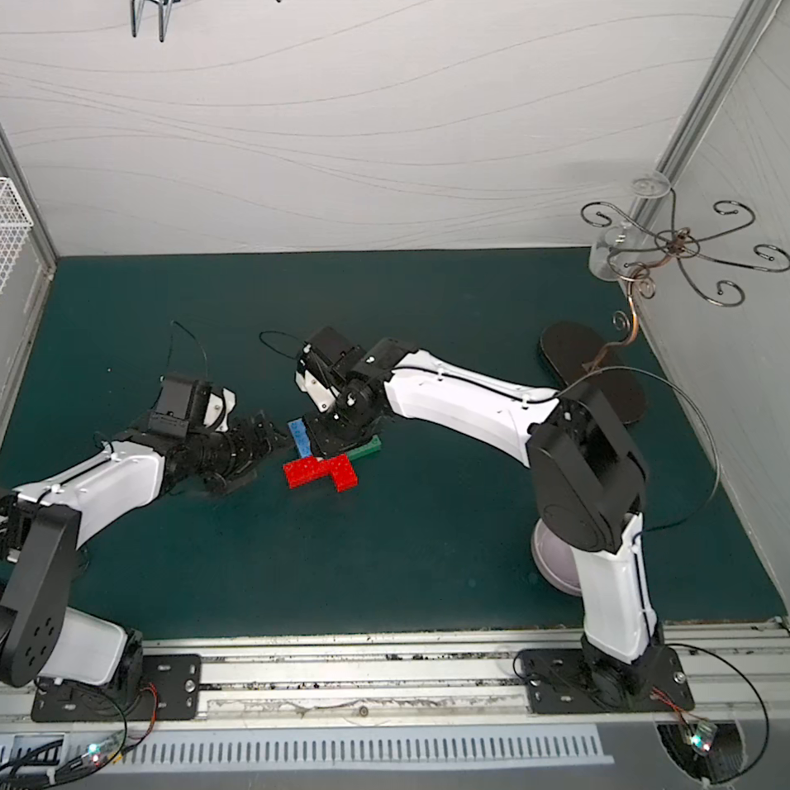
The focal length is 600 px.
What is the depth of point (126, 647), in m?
0.66
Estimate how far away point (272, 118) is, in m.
1.03
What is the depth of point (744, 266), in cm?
78.2
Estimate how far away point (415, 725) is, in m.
0.73
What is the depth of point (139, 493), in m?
0.62
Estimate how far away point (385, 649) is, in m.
0.79
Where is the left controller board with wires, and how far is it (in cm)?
(17, 769), 69.5 cm
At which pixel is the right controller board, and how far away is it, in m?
(711, 753), 0.736 m
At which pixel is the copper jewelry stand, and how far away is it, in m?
(602, 375), 1.040 m
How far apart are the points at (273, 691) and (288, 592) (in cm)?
11.7
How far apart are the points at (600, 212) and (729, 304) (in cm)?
20.0
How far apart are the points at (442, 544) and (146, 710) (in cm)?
43.6
